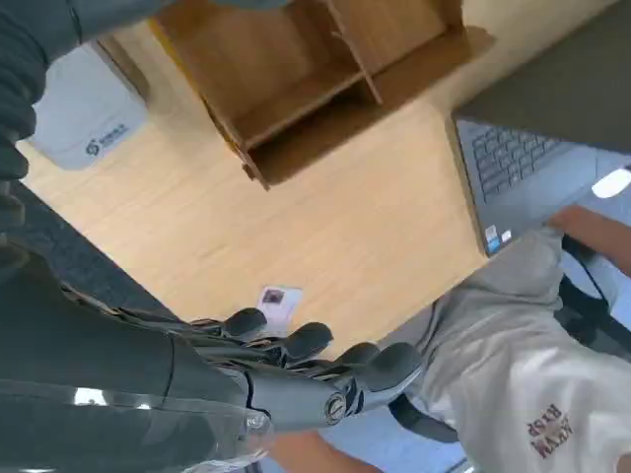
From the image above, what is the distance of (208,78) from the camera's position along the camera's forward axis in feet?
1.012

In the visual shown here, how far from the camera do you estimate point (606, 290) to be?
985 mm

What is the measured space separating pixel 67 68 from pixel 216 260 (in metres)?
0.226

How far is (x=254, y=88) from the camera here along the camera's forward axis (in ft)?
1.039

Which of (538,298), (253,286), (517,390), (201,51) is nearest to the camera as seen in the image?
(201,51)

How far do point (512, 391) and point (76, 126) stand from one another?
0.758 metres

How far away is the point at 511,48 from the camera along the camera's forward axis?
1.540 feet

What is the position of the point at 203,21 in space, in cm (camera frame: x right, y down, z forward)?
(-7.9, -15.1, 29.7)

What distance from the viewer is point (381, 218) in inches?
20.44

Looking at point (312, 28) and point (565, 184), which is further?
point (565, 184)

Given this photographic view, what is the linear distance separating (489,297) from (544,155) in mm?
452

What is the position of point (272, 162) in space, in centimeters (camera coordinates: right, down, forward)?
(-3.0, -5.2, 30.0)

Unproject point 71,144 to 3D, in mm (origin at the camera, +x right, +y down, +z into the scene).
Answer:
(-186, -70, 321)

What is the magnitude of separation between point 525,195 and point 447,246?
0.417ft

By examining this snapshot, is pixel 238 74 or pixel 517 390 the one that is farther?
pixel 517 390

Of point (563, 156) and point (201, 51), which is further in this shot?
point (563, 156)

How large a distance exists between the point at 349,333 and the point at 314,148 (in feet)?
1.229

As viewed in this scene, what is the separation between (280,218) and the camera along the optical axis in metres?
0.461

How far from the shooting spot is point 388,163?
0.482 metres

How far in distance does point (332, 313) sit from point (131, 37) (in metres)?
0.391

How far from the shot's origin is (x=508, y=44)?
1.525ft

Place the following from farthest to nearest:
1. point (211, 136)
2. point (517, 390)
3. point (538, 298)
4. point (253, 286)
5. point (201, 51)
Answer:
point (538, 298) → point (517, 390) → point (253, 286) → point (211, 136) → point (201, 51)

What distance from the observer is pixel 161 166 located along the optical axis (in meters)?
0.383
